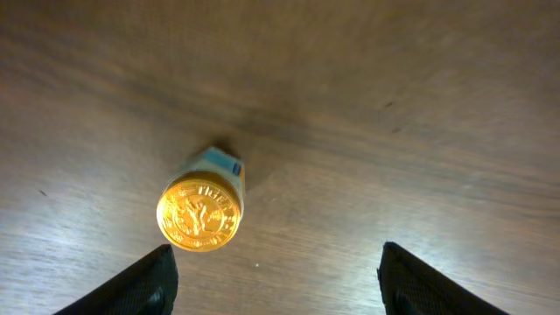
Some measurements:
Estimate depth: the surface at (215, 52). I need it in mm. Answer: Roughly 162 millimeters
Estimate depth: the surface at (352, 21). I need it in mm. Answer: Roughly 163 millimeters
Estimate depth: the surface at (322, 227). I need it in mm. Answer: Roughly 196 millimeters
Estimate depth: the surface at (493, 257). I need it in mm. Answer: Roughly 213 millimeters
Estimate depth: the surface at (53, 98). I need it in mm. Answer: Roughly 164 millimeters
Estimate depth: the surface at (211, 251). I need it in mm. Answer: Roughly 196 millimeters
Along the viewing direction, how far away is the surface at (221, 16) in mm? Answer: Roughly 158 millimeters
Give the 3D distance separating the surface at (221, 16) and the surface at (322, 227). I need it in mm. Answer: Roughly 146 millimeters
